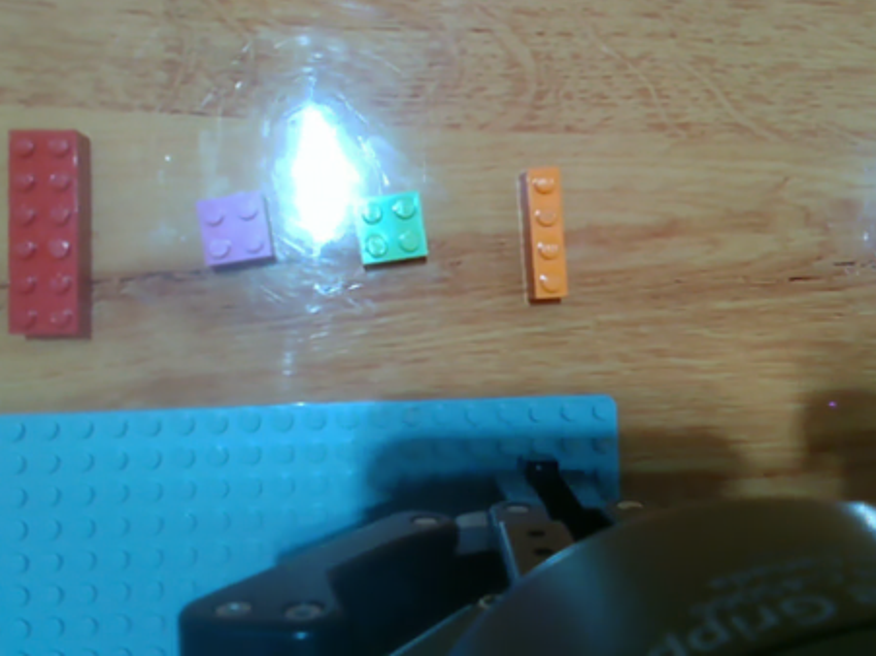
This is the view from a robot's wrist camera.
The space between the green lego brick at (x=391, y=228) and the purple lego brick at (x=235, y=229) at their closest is 2.0 centimeters.
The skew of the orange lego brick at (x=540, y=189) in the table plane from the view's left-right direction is 87 deg.
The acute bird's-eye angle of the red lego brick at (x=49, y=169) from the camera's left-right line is 90 deg.
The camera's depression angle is 85 deg.
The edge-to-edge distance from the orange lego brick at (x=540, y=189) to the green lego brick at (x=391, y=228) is 2.5 centimeters.
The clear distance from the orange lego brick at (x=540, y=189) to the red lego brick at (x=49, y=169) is 10.5 centimeters.
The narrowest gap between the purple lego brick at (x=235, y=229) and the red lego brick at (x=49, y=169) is 2.6 centimeters.
